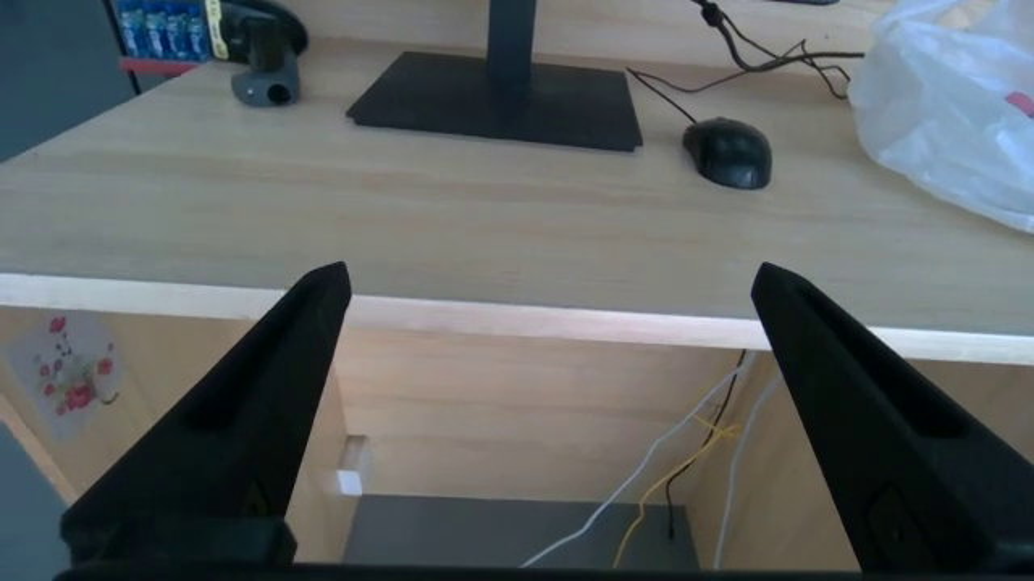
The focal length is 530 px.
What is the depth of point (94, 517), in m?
0.065
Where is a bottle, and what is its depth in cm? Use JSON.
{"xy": [138, 47], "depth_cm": 113.9}
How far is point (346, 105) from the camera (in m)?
0.398
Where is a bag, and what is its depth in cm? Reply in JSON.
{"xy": [942, 87], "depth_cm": 35.3}
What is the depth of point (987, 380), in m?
0.482
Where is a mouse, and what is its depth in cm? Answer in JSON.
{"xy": [727, 146], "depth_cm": 35.0}
